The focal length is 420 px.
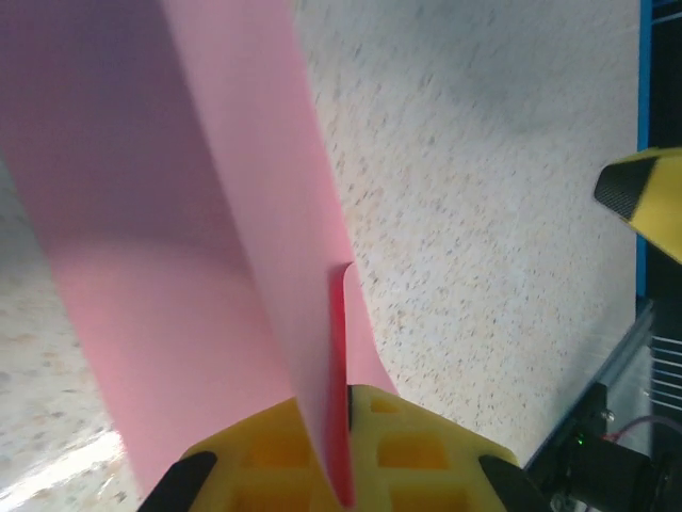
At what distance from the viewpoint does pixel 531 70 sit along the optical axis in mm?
306

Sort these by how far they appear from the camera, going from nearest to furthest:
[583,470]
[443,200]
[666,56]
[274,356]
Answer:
[274,356], [443,200], [583,470], [666,56]

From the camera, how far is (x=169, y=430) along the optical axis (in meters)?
0.15

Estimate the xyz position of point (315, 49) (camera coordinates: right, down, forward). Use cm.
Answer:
(-1.1, -9.0, 18.0)

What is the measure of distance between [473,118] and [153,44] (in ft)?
0.64

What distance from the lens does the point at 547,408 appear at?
1.264ft

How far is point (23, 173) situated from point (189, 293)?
0.06 metres

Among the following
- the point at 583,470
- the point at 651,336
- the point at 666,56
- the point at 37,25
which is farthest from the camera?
the point at 651,336

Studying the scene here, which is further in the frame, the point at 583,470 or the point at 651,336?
the point at 651,336

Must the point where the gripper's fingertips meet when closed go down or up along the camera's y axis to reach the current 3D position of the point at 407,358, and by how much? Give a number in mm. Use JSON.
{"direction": "down", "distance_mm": 26}

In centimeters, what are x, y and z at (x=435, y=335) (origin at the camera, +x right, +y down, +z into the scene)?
(5.9, 5.0, 25.7)

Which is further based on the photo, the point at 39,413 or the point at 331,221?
the point at 331,221

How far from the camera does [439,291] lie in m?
0.26

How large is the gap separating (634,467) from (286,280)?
0.37 m

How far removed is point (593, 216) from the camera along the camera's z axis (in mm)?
415

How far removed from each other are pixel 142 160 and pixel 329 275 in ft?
0.31

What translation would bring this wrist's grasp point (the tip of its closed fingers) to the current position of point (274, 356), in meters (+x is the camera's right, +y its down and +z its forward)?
(-0.029, 0.009, 0.082)

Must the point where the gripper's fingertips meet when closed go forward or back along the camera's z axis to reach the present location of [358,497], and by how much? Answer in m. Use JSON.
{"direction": "back", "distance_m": 0.039}

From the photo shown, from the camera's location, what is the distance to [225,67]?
0.15 meters

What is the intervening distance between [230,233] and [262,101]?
0.179 feet

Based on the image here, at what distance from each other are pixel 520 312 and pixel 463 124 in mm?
162

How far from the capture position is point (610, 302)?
47.6cm

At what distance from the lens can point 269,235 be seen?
17.3 cm

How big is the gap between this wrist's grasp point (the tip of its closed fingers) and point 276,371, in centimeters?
8.9

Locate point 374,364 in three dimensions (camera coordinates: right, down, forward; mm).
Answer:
(18, 59, 224)

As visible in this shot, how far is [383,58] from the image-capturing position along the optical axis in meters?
0.21

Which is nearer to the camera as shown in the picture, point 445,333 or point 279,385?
point 279,385
